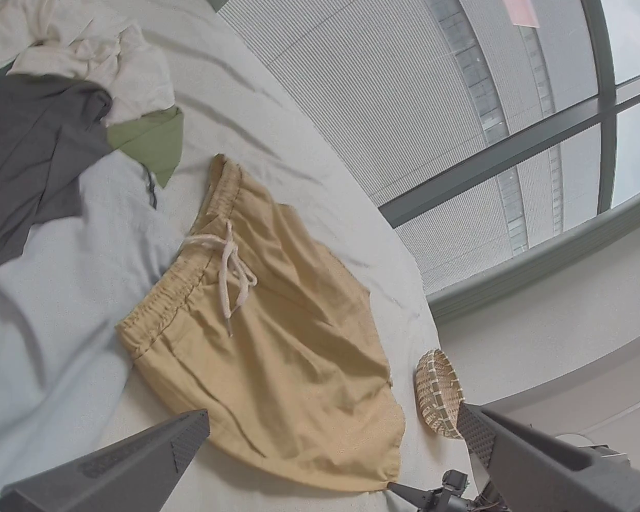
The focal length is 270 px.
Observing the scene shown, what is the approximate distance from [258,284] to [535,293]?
221.8 centimetres

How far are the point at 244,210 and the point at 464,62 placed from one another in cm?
128.5

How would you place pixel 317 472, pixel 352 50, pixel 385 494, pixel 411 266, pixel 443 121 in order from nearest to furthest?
1. pixel 317 472
2. pixel 385 494
3. pixel 352 50
4. pixel 443 121
5. pixel 411 266

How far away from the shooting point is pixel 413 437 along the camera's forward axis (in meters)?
0.50

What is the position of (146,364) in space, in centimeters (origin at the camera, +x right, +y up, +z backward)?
(-12.7, -7.7, -16.3)

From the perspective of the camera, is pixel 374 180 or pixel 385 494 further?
pixel 374 180

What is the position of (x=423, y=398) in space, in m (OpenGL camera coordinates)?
(0.265, -0.361, -0.593)

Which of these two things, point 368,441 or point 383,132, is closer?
point 368,441

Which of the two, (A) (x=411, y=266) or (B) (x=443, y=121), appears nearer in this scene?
(B) (x=443, y=121)

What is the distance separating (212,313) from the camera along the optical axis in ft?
0.80

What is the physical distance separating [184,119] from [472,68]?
1282mm

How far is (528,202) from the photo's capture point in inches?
55.87

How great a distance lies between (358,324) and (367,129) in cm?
105.3

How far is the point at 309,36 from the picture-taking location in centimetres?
93.5

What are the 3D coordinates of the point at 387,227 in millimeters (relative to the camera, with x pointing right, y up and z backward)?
(342, 149, -1340)

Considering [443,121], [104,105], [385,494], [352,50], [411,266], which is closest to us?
[104,105]

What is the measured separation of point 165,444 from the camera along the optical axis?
0.06 meters

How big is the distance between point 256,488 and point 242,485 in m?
0.02

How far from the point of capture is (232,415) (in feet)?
0.67

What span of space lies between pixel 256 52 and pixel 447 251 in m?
1.58

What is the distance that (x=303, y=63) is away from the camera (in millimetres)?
1012

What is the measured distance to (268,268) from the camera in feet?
1.09

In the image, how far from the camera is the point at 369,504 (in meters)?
0.29
